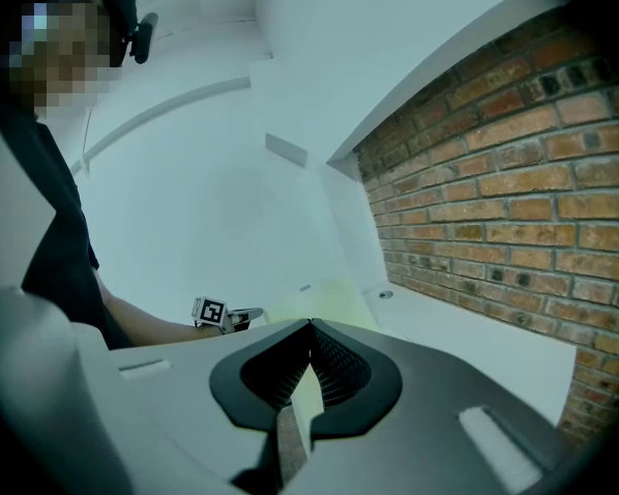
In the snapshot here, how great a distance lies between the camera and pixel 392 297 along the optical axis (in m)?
0.63

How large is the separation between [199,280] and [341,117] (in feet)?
3.07

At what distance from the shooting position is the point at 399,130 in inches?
16.03

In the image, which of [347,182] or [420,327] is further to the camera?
[347,182]

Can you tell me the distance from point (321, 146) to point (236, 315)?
0.72 m

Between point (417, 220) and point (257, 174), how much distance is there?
0.75 m

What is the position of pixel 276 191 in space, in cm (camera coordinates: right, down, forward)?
(-16.7, -28.6, 76.1)

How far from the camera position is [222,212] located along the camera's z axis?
0.71 m

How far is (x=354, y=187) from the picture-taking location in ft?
2.32

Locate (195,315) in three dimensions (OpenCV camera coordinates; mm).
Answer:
(-283, 168, 323)

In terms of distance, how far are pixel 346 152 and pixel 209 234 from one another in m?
0.74

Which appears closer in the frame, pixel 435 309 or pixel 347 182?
pixel 435 309

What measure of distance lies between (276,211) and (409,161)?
2.008 ft

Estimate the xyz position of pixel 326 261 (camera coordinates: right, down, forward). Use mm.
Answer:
(92, 75, 834)

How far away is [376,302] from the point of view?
0.65 meters

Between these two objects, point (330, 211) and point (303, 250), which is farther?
point (303, 250)

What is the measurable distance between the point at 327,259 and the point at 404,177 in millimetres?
532

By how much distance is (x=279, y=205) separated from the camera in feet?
2.53

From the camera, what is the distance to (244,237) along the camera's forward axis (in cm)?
73.9

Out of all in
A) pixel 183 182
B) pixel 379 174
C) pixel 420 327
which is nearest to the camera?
pixel 420 327

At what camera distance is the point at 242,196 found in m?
0.72

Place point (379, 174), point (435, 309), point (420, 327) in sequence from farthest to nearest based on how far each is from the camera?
point (379, 174), point (435, 309), point (420, 327)

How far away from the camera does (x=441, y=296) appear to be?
47.0 centimetres
